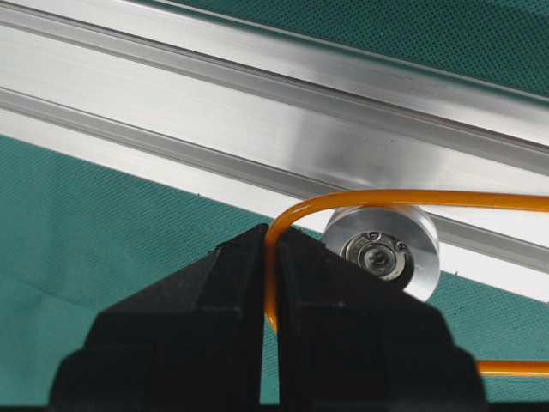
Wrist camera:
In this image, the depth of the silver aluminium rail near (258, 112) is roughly 18.8 centimetres.
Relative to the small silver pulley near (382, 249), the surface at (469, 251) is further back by 3.3 centimetres.
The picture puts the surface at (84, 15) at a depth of 19.2 centimetres.
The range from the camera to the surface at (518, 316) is 21.4 centimetres.
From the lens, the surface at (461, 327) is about 22.4 centimetres away.
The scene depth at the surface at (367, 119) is 18.2 centimetres.
